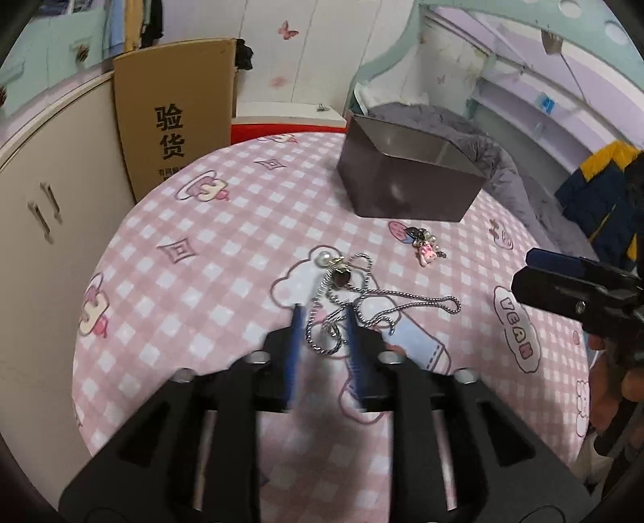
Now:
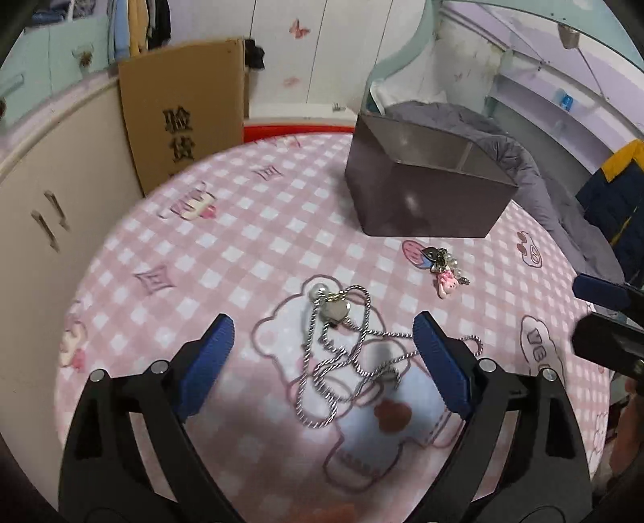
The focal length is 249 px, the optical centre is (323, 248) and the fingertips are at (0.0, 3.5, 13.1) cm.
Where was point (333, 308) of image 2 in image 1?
[337, 271]
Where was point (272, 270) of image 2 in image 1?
[283, 241]
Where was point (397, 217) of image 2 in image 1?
[383, 202]
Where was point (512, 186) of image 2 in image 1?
[482, 177]
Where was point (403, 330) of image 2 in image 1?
[393, 289]
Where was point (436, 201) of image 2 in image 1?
[416, 189]
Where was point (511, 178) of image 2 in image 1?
[481, 171]
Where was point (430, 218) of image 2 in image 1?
[411, 203]
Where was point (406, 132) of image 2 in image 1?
[391, 132]
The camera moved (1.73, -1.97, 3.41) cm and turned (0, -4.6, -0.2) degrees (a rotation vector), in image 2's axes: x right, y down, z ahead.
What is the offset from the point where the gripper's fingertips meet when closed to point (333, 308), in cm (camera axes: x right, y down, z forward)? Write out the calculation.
In image 1: (337, 271)
Lens distortion: small
With the camera's turn undone = (337, 271) rotated by (0, 4.6, 0.2) degrees = (357, 271)
Disparity in y = 271 - 308 = -37 px
Pixels from centre = 271 - 248 = 23 px
Depth = (focal length * move down - pixels from centre * move ahead) / disparity = (249 * (-1.97) - 23 * 3.41) / (-37) = (-490.53 - 78.43) / (-37) = -568.96 / (-37) = 15.4 cm
Right of the camera = (x - centre x) * depth / focal length = (333 - 323) * 15.4 / 249 = 0.6 cm
Down from the camera = (y - centre y) * depth / focal length = (308 - 248) * 15.4 / 249 = 3.7 cm
Offset = (right, down, depth) - fingertips = (0.6, 3.7, 15.4) - (0.0, 3.5, 13.1) = (0.6, 0.2, 2.3) cm
Would the fingertips close on that exact spot? no
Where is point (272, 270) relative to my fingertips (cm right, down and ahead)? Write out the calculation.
In image 1: (283, 241)
Lens distortion: small
With the camera's turn undone = (283, 241) rotated by (0, 4.6, 0.2) degrees = (303, 241)
Disparity in x = 303 - 272 = 31 px
Pixels from centre = 303 - 323 = -20 px
Depth = (focal length * move right - pixels from centre * move ahead) / disparity = (249 * 1.73 - (-20) * 3.41) / 31 = (430.77 - (-68.2)) / 31 = 498.97 / 31 = 16.1 cm
Right of the camera = (x - centre x) * depth / focal length = (272 - 323) * 16.1 / 249 = -3.3 cm
Down from the camera = (y - centre y) * depth / focal length = (270 - 248) * 16.1 / 249 = 1.4 cm
Offset = (right, down, depth) - fingertips = (-3.3, 1.4, 16.1) - (0.0, 3.5, 13.1) = (-3.3, -2.1, 3.0) cm
Would the fingertips close on that exact spot? no
